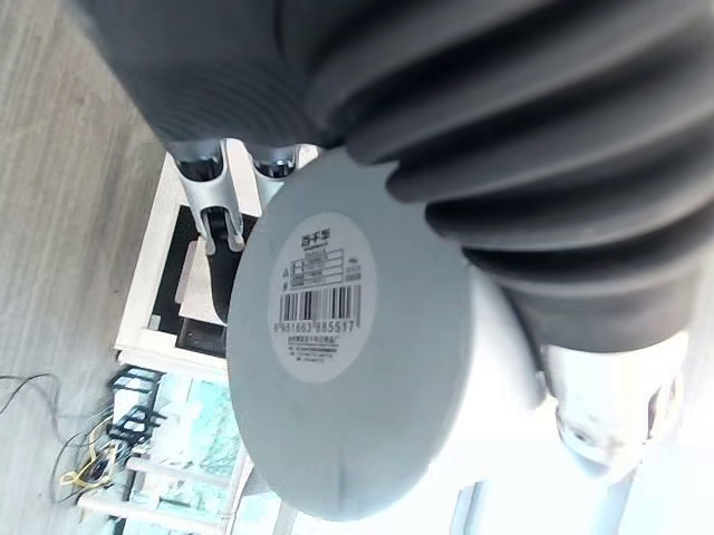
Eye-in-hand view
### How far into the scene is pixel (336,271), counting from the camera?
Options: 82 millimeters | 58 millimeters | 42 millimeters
82 millimeters

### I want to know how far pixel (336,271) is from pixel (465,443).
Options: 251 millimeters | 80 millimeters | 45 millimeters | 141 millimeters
45 millimeters

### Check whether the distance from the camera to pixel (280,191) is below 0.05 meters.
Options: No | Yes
No

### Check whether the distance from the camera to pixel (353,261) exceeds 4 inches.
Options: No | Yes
No

